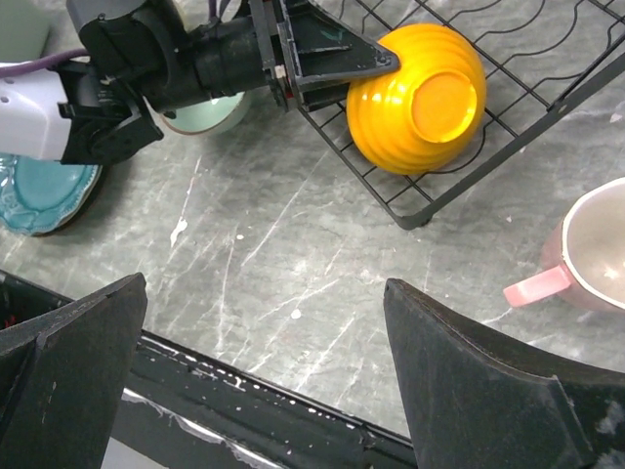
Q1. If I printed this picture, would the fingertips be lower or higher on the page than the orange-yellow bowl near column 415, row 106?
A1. The fingertips are lower in the picture.

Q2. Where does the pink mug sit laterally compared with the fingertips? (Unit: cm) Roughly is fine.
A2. Best guess: 27 cm right.

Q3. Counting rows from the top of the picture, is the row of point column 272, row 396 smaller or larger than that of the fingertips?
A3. The row number is larger for point column 272, row 396.

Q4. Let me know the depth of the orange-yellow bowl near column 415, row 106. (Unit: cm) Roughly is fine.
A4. That's 33 cm.

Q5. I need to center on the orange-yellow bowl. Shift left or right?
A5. Right, that's it.

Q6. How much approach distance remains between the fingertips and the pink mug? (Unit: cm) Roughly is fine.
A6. The pink mug is 12 cm ahead.

